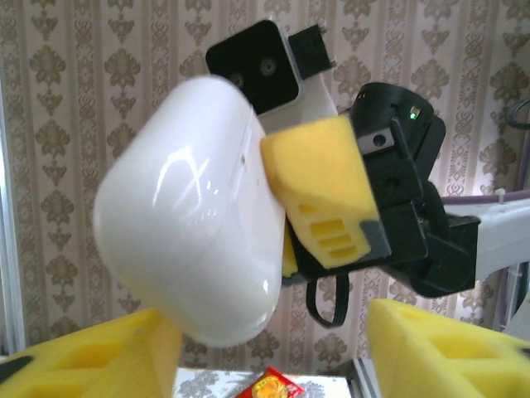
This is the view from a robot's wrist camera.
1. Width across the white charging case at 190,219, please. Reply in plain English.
Around 1.6 inches, I'd say.
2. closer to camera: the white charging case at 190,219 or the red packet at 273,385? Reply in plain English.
Going with the white charging case.
